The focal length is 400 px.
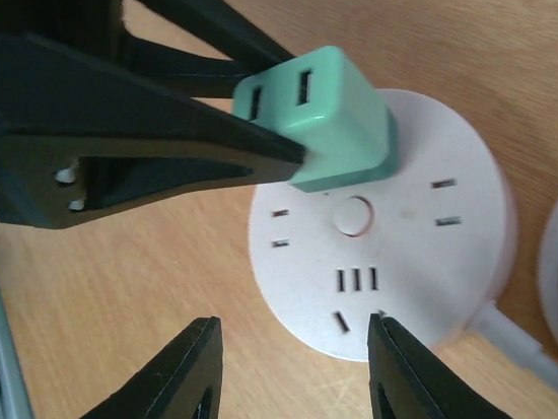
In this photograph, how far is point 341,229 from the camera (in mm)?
143

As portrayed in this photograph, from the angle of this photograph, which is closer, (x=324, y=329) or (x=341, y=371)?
(x=324, y=329)

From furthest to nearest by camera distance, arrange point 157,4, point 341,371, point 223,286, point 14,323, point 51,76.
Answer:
1. point 14,323
2. point 223,286
3. point 341,371
4. point 157,4
5. point 51,76

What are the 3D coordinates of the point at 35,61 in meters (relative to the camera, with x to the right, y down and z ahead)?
(-0.046, -0.028, 0.076)

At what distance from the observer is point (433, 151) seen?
131 mm

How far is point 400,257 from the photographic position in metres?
0.129

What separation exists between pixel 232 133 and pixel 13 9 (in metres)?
0.053

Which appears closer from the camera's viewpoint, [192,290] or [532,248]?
[532,248]

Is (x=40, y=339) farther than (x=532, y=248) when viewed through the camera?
Yes

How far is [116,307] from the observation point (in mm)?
269

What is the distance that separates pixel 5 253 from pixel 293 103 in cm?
39.7

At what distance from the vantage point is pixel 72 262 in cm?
31.5

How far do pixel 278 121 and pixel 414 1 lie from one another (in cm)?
11.7

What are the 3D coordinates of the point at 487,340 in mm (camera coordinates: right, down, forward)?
(73, 46, 138)

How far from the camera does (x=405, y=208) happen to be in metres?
0.132

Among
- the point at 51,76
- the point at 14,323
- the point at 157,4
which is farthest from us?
the point at 14,323

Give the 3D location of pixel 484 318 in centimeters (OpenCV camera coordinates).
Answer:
(6.3, 3.3, 12.1)

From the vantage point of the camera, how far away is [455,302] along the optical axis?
0.382 feet

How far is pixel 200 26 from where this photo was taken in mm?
111

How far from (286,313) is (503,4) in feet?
0.495

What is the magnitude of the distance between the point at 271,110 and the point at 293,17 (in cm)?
13.5

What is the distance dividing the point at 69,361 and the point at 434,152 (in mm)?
287

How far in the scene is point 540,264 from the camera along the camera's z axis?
13.2 centimetres
